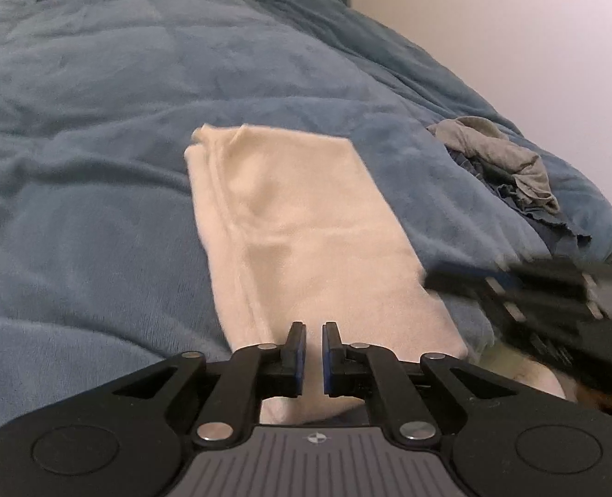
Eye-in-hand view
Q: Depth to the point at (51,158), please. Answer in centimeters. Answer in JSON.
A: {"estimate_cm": 21.6}
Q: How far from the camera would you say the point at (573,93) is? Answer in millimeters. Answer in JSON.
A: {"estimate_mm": 700}
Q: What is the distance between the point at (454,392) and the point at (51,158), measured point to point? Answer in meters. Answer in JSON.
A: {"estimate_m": 0.303}
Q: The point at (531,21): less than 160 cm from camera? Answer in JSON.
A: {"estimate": true}
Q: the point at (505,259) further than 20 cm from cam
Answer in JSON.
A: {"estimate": true}
